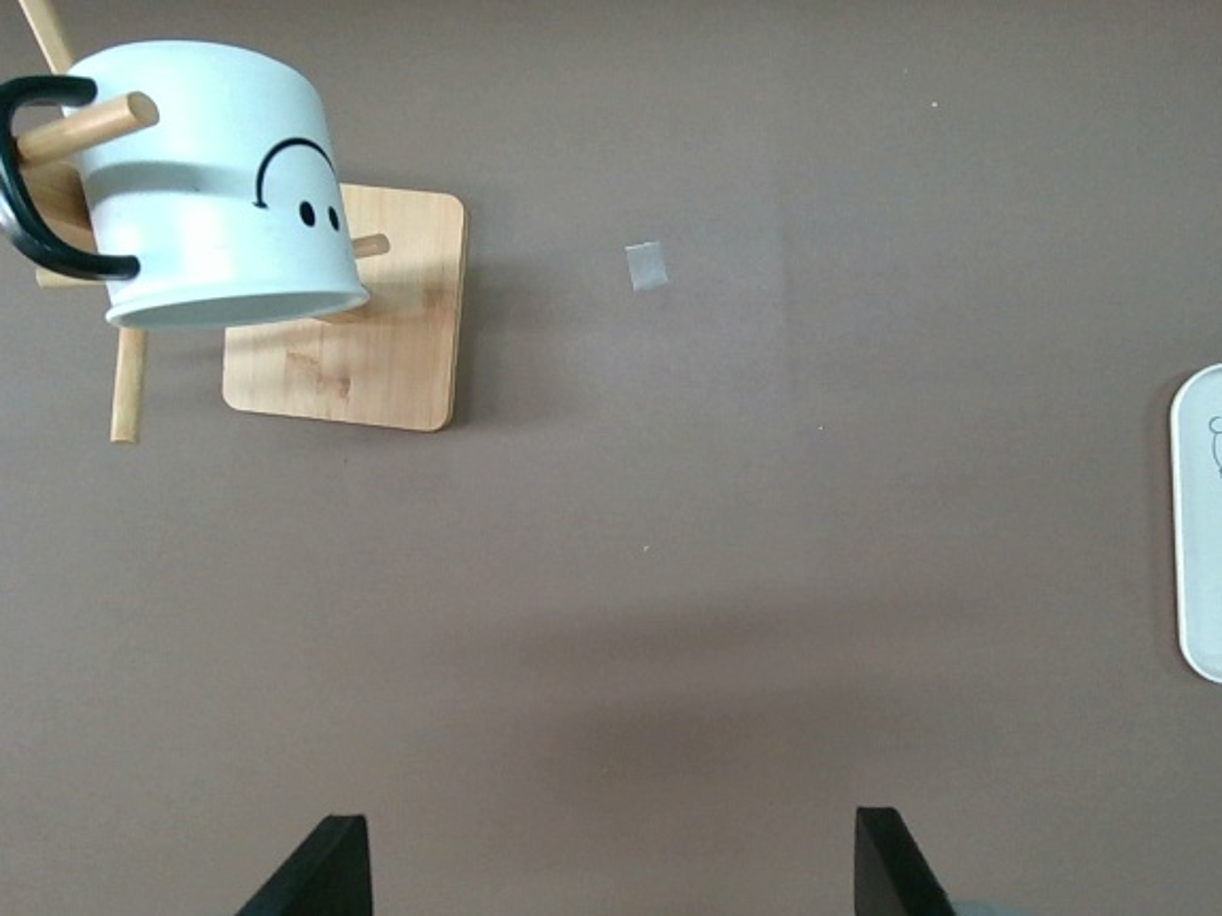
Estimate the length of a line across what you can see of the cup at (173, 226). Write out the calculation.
Real span ~ 9.9 cm
Edges: (153, 43), (184, 328)
Apparent span = sqrt((184 - 153)**2 + (328 - 43)**2) = 287 px
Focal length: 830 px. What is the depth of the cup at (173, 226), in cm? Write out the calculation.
Distance = focal length * real span / apparent span = 830 * 9.9 / 287 = 28.6 cm
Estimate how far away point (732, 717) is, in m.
0.588
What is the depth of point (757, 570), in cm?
57.6
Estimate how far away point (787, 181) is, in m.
0.548
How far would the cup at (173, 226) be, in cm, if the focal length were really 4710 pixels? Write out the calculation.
Distance = focal length * real span / apparent span = 4710 * 9.9 / 287 = 162.5 cm
